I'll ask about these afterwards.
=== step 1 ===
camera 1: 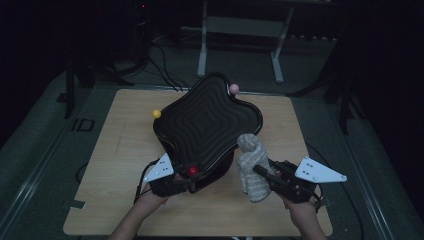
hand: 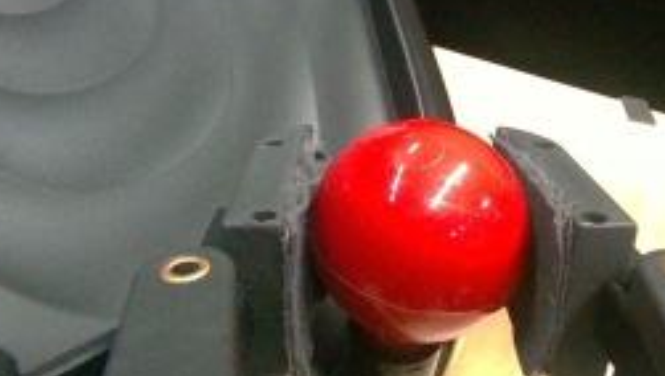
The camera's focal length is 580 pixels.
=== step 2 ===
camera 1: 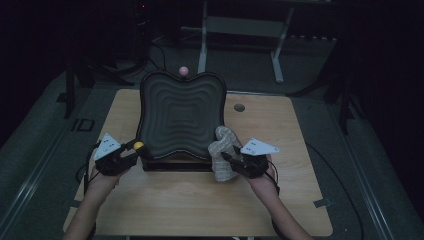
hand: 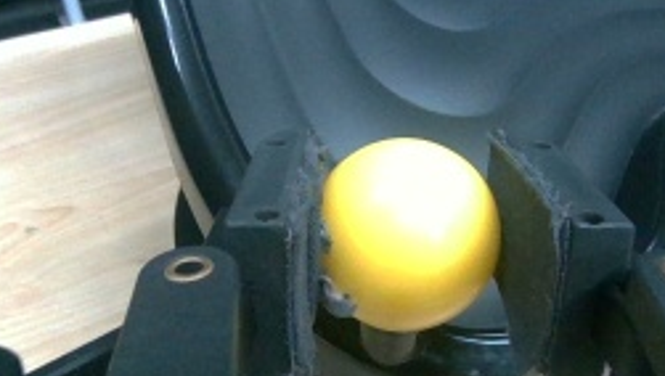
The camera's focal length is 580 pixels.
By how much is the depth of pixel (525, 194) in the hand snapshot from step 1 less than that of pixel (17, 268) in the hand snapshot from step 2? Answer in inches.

6.6

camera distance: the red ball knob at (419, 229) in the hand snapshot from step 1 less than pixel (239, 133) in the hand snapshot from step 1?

Yes

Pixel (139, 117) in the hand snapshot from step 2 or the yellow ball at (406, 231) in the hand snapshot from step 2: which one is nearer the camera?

yellow ball at (406, 231) in the hand snapshot from step 2

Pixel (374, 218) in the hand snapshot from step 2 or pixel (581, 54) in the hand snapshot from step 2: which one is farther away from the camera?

pixel (581, 54) in the hand snapshot from step 2

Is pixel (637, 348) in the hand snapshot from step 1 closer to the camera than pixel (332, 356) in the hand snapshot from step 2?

Yes

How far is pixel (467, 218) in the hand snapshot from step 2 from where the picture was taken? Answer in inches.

3.5

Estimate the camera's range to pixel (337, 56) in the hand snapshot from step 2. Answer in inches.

6.6

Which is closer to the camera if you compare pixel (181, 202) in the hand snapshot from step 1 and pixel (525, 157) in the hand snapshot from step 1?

pixel (525, 157) in the hand snapshot from step 1

